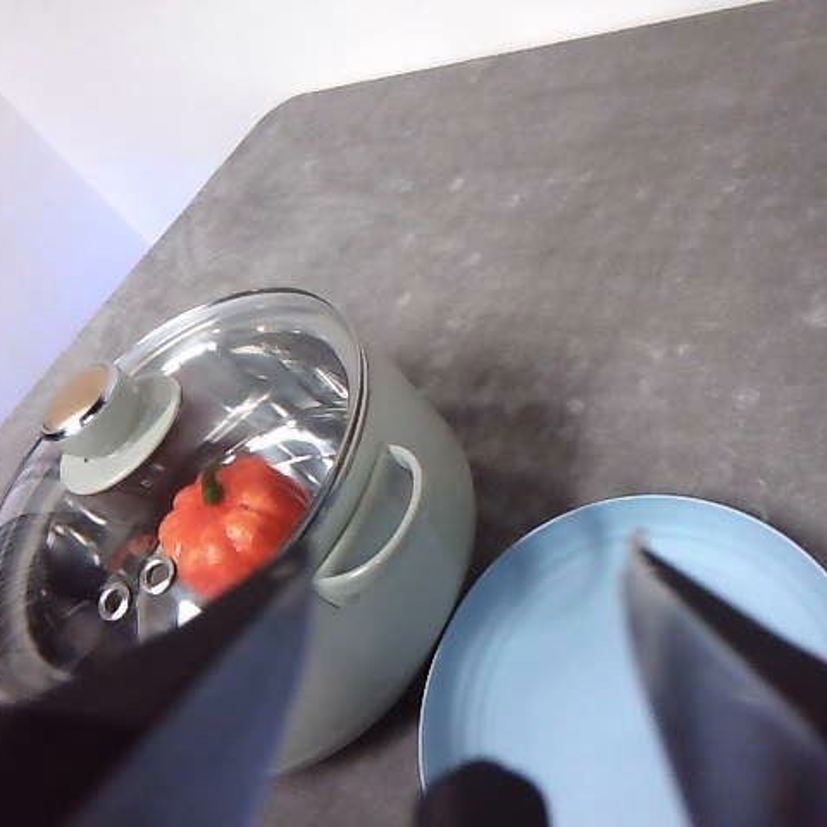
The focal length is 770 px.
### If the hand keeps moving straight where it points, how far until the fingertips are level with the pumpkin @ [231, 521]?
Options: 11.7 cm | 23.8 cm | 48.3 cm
23.8 cm

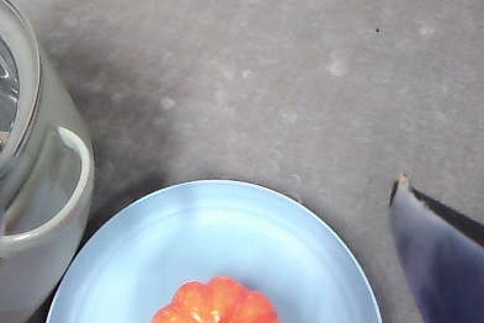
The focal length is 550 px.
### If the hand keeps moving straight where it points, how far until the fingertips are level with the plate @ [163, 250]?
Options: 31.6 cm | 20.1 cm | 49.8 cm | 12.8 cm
20.1 cm

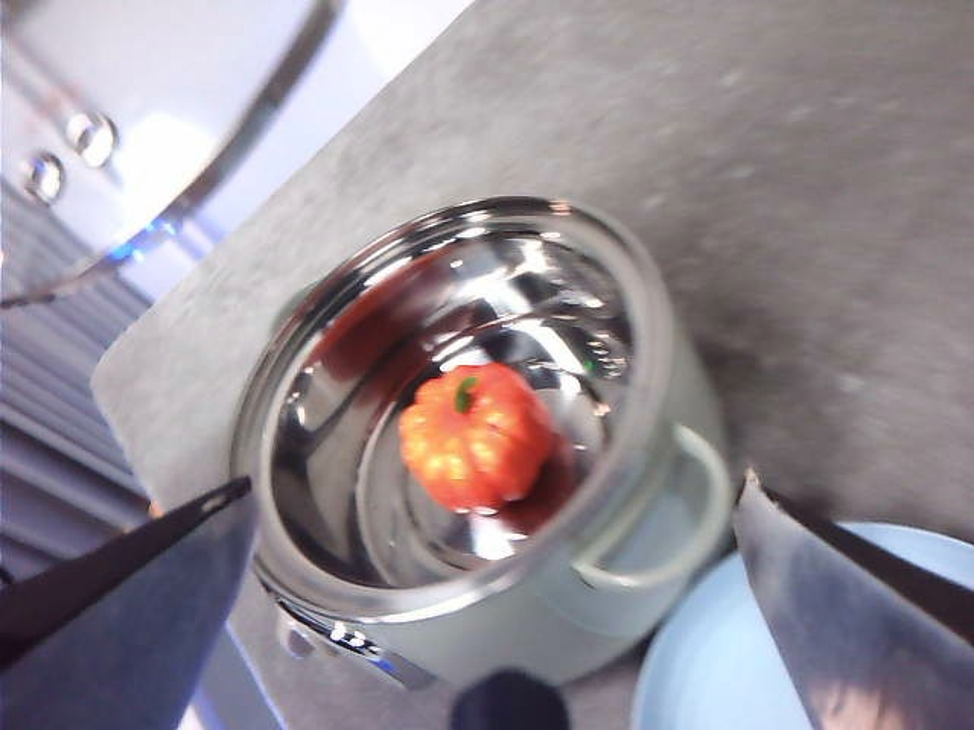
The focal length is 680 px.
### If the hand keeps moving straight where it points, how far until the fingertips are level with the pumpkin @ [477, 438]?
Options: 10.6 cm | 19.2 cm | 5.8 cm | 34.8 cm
19.2 cm

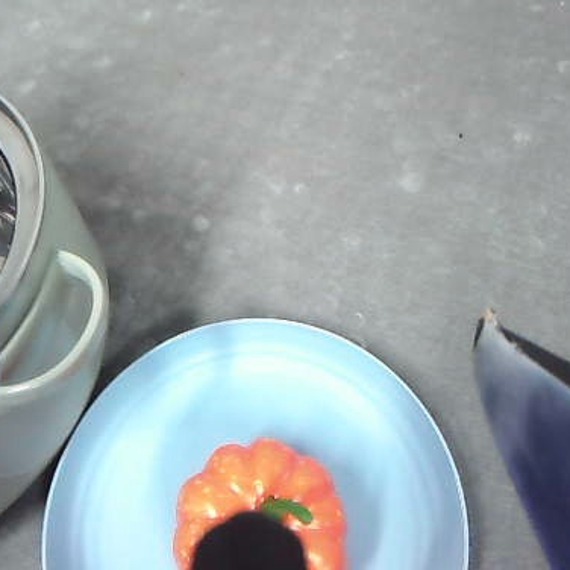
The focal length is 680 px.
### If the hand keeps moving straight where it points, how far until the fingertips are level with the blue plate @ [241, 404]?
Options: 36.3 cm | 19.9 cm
19.9 cm

